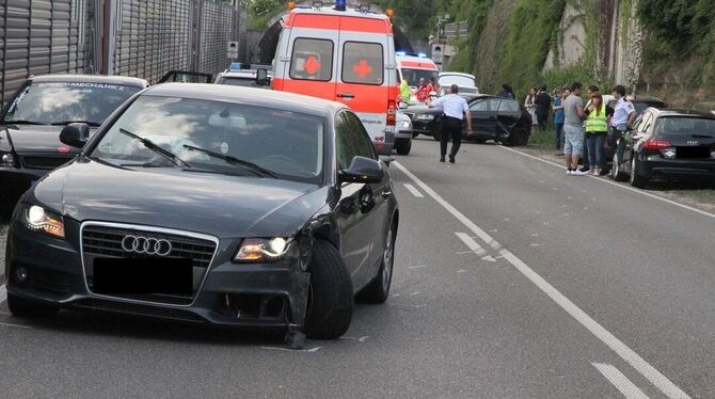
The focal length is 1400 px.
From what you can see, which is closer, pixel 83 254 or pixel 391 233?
pixel 83 254

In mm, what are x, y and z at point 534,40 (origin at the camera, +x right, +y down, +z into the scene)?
(7413, -6696, 58875)

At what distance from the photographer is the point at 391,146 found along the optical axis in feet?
74.9

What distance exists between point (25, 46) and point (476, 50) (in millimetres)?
50767

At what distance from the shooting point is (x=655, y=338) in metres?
9.11

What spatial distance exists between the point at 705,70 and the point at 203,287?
31.9 meters

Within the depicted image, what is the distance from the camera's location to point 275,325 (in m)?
7.52

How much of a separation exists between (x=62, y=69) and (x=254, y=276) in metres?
20.8

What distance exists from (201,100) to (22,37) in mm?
15259

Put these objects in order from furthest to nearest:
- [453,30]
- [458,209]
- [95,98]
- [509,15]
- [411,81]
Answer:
[453,30]
[509,15]
[411,81]
[458,209]
[95,98]

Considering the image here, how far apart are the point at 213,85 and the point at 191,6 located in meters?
43.9

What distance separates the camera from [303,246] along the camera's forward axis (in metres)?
7.58

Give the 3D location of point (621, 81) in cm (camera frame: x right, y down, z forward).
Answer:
(838, -374, 4450)

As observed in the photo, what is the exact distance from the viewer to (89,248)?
7.29 m

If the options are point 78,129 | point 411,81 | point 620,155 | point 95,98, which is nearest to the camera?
point 78,129

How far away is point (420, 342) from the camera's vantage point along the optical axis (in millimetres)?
8312

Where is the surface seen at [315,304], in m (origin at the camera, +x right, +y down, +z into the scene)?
(-0.24, 0.59, 7.86)

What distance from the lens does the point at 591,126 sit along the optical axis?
2833 centimetres

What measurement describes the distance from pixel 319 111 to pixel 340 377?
8.07 ft

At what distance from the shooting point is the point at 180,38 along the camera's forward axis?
4962 cm

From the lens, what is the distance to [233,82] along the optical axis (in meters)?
28.9

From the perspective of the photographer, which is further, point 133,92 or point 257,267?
point 133,92

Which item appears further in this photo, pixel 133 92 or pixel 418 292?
pixel 133 92
